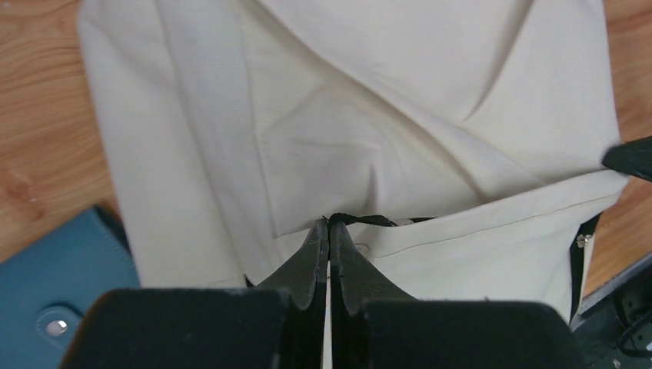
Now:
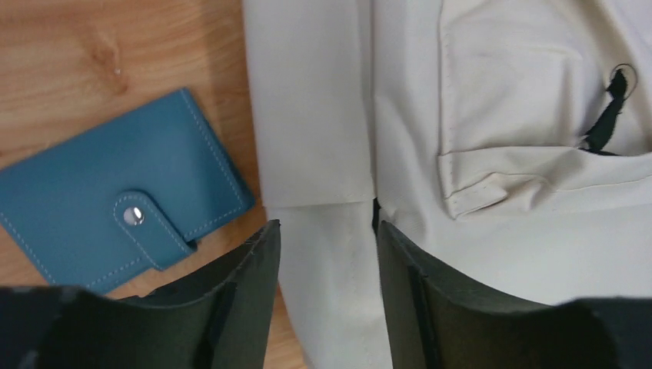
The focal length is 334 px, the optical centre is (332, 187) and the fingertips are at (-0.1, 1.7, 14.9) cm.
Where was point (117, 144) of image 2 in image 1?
[35, 267]
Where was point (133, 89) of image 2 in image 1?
[49, 212]
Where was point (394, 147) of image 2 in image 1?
[243, 236]
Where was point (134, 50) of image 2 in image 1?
[46, 179]
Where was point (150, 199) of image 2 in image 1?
[72, 310]
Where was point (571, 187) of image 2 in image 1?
[385, 251]
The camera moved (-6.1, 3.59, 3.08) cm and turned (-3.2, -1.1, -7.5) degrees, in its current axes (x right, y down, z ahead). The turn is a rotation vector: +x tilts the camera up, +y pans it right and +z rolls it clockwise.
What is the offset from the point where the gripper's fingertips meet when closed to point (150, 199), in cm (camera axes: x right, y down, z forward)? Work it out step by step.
In image 1: (72, 310)
Lens distortion: small
Without the rotation = (72, 310) rotated by (3.2, 1.1, 7.5) degrees = (74, 254)
Parallax in x = 74 - 150 = -76 px
Pixels from centre = 74 - 332 = -258 px
Depth = (focal length * move right - pixels from centre * move ahead) / parallax = (334 * (-6.1) - (-258) * 3.08) / (-76) = (-2037.4 - (-794.64)) / (-76) = -1242.76 / (-76) = 16.4 cm
Right of the camera = (x - centre x) * depth / focal length = (150 - 332) * 16.4 / 334 = -8.9 cm
Down from the camera = (y - centre y) * depth / focal length = (199 - 187) * 16.4 / 334 = 0.6 cm
Offset = (right, down, depth) - fingertips = (-8.9, 0.6, 16.4) - (-0.1, 1.7, 14.9) = (-8.8, -1.1, 1.5) cm
Between the fingers? no
